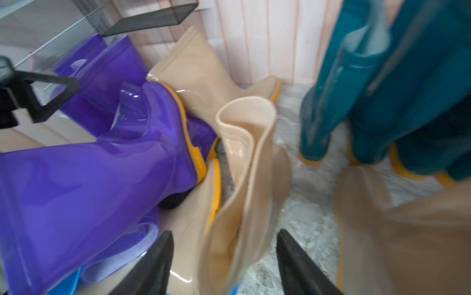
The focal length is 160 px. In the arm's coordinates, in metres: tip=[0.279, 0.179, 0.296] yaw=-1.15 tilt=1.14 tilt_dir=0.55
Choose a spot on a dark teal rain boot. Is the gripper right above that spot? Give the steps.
Dark teal rain boot: pixel (359, 44)
Going straight down, the gripper lands at: (268, 268)
Offset right in the picture ≈ 0.147 m
Offset up in the picture ≈ 0.173 m
Picture right, in the arm's axes = (cos(yaw), sin(yaw)) = (cos(-1.15), sin(-1.15)) = (0.408, -0.913)
Picture up, in the arm's axes = (-sin(yaw), cos(yaw)) = (0.913, 0.408)
Move = offset right × picture right + offset up × picture up = 0.147 × (0.408, -0.913) + 0.173 × (0.913, 0.408) = (0.218, -0.064) m
New position = tip + move = (0.279, 0.179) + (0.218, -0.064) = (0.497, 0.115) m
Length of the move = √(0.218² + (-0.064)²) = 0.227 m
Lined up (within 0.02 m)? 0.227 ≥ 0.02, so no
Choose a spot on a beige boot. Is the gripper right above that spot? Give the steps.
Beige boot: pixel (192, 70)
Going straight down, the gripper lands at: (268, 268)
Offset right in the picture ≈ -0.107 m
Offset up in the picture ≈ 0.349 m
Picture right, in the arm's axes = (cos(yaw), sin(yaw)) = (cos(-1.15), sin(-1.15)) = (0.408, -0.913)
Picture up, in the arm's axes = (-sin(yaw), cos(yaw)) = (0.913, 0.408)
Move = offset right × picture right + offset up × picture up = -0.107 × (0.408, -0.913) + 0.349 × (0.913, 0.408) = (0.275, 0.240) m
New position = tip + move = (0.279, 0.179) + (0.275, 0.240) = (0.554, 0.419) m
Length of the move = √(0.275² + 0.240²) = 0.365 m
Lined up (within 0.02 m)? 0.365 ≥ 0.02, so no
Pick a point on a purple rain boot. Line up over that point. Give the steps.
Purple rain boot: pixel (118, 66)
Going straight down, the gripper lands at: (268, 268)
Offset right in the picture ≈ -0.272 m
Offset up in the picture ≈ 0.356 m
Picture right, in the arm's axes = (cos(yaw), sin(yaw)) = (cos(-1.15), sin(-1.15)) = (0.408, -0.913)
Picture up, in the arm's axes = (-sin(yaw), cos(yaw)) = (0.913, 0.408)
Move = offset right × picture right + offset up × picture up = -0.272 × (0.408, -0.913) + 0.356 × (0.913, 0.408) = (0.214, 0.394) m
New position = tip + move = (0.279, 0.179) + (0.214, 0.394) = (0.493, 0.573) m
Length of the move = √(0.214² + 0.394²) = 0.448 m
Lined up before moving (within 0.02 m)? 0.448 ≥ 0.02, so no
